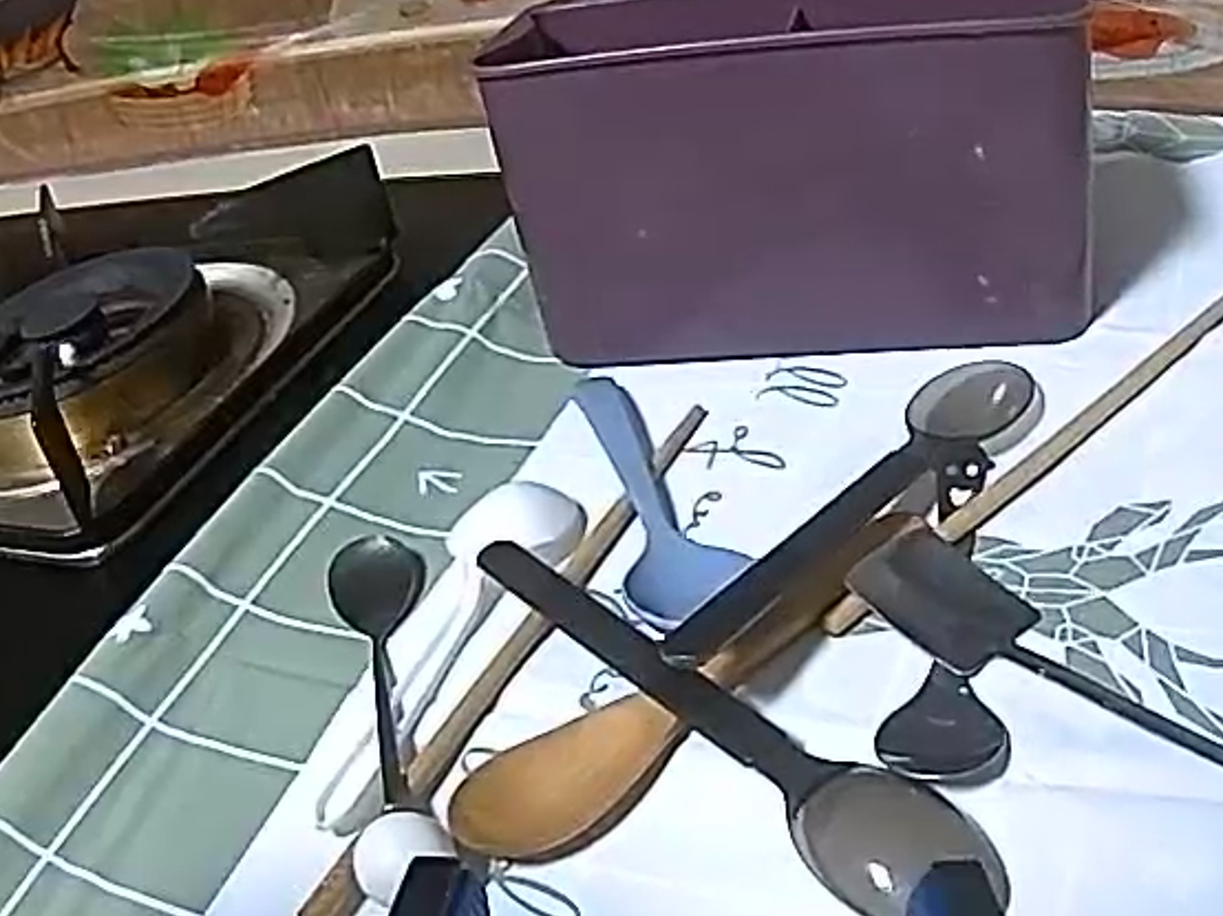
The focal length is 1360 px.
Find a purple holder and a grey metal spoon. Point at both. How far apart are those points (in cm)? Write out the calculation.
Purple holder: pixel (828, 162), depth ~ 38.9 cm
Grey metal spoon: pixel (866, 828), depth ~ 27.3 cm
Gap across the image ~ 17.2 cm
Depth gap = 38.9 - 27.3 = 11.6 cm
Total distance = sqrt(gap across the image**2 + depth gap**2) = sqrt(17.2**2 + 11.6**2) = 20.7 cm
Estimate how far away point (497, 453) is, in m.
0.422
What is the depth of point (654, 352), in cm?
44.3
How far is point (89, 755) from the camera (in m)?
0.322
